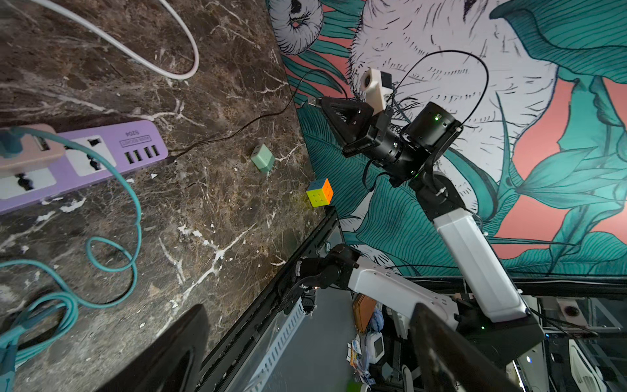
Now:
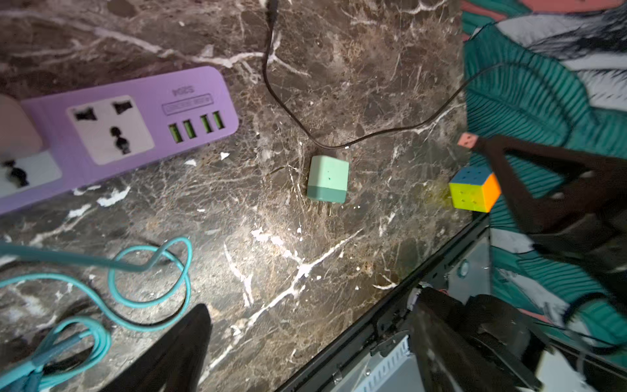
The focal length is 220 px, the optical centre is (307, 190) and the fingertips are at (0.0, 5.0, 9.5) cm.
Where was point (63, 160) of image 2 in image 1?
[57, 173]
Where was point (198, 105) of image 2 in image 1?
[141, 141]
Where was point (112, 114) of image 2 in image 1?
[88, 146]
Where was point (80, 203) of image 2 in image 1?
[46, 210]
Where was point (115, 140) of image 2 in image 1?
[90, 161]
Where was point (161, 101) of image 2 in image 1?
[119, 139]
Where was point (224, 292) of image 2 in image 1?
[162, 274]
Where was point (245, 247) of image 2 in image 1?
[175, 239]
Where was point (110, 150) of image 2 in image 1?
[88, 167]
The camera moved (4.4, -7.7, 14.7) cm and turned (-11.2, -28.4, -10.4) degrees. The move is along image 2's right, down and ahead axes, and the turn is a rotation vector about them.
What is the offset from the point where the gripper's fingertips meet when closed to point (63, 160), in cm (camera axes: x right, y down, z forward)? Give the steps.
Same point in image 1: (57, 173)
Lens distortion: small
Without the rotation = (57, 173) rotated by (11.2, 28.4, 10.4) degrees = (228, 115)
Parallax in x = 228 - 63 = 165 px
Pixels from centre = 228 - 307 = -79 px
Depth = (focal length * move right - pixels from centre * move ahead) / parallax = (220 * 4.4 - (-79) * 14.7) / 165 = (968 - (-1161.3)) / 165 = 2129.3 / 165 = 12.9 cm
Right of the camera ≈ -14.3 cm
Down from the camera ≈ -1.6 cm
From the fingertips = (right, down, depth) - fingertips = (-14.3, -1.6, 12.9) - (0.0, 5.0, 9.5) = (-14.3, -6.6, 3.4) cm
Is that point where the fingertips would close? no
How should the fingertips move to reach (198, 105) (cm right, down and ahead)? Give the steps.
Same point in image 1: (141, 141)
Lens distortion: small
Without the rotation = (141, 141) rotated by (11.2, 28.4, 10.4) degrees = (281, 90)
Parallax in x = 281 - 198 = 83 px
Pixels from centre = 281 - 307 = -26 px
Depth = (focal length * move right - pixels from centre * move ahead) / parallax = (220 * 4.4 - (-26) * 14.7) / 83 = (968 - (-382.2)) / 83 = 1350.2 / 83 = 16.3 cm
Right of the camera ≈ -8.1 cm
Down from the camera ≈ -5.9 cm
From the fingertips = (right, down, depth) - fingertips = (-8.1, -5.9, 16.3) - (0.0, 5.0, 9.5) = (-8.1, -10.9, 6.8) cm
Is that point where the fingertips would close? no
